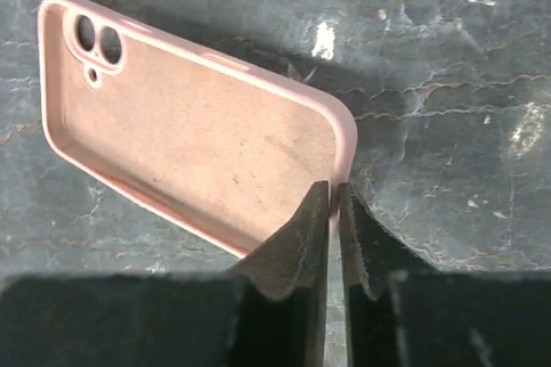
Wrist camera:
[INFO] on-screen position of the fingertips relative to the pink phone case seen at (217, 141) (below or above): below
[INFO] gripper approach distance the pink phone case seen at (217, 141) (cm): 3.6
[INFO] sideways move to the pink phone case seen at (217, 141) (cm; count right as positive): -4.9
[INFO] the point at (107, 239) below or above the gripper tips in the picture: below
